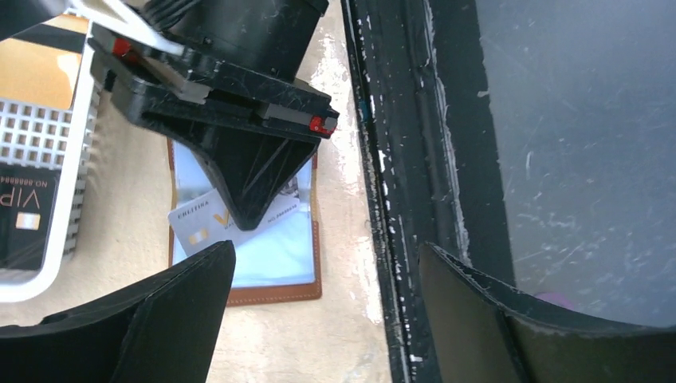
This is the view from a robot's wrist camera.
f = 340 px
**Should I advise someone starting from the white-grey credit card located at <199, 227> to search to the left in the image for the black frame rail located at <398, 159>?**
No

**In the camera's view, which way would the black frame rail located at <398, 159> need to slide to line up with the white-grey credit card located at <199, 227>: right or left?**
Left

